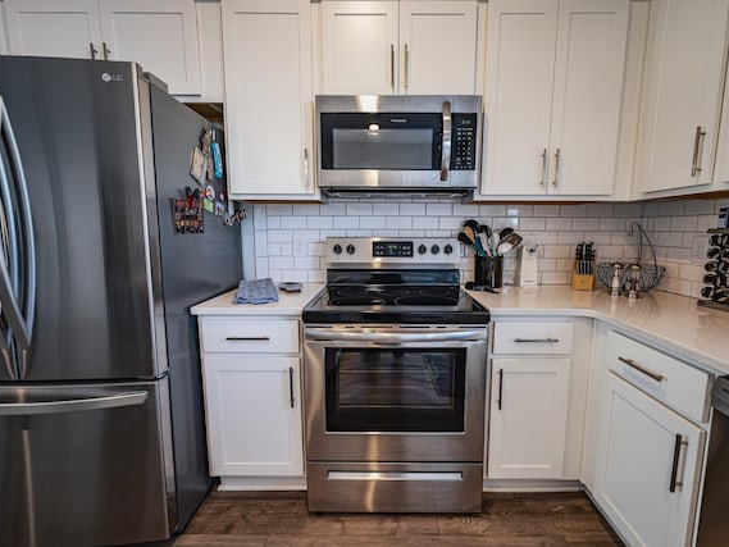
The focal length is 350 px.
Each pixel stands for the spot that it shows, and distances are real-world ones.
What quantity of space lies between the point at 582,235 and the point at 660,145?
2.04ft

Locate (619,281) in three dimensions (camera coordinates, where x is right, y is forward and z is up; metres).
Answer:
(1.34, 1.77, -0.04)

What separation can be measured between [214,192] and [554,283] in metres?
1.96

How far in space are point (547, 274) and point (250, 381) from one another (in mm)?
1750

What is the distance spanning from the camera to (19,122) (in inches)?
46.8

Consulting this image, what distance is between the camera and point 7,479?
133 cm

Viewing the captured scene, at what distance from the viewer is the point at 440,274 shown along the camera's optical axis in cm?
198

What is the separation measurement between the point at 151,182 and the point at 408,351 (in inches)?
45.7

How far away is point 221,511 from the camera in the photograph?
5.35 feet

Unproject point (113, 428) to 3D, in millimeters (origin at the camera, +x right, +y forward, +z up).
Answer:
(-921, 1329, -571)

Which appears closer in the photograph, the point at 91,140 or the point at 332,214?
the point at 91,140

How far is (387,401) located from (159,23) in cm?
204

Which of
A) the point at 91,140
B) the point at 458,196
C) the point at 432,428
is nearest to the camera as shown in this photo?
the point at 91,140

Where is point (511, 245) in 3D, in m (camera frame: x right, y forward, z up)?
(0.81, 1.87, 0.15)

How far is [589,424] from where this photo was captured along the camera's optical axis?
4.94ft

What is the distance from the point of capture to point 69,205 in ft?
4.02

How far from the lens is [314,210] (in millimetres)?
2105

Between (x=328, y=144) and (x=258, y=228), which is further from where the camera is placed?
(x=258, y=228)

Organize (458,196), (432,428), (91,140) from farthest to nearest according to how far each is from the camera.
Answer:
(458,196) → (432,428) → (91,140)

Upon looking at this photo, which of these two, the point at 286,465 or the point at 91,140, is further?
the point at 286,465

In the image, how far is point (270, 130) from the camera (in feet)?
5.74

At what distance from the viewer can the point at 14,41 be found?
1.69 m

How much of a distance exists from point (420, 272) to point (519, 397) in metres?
0.82
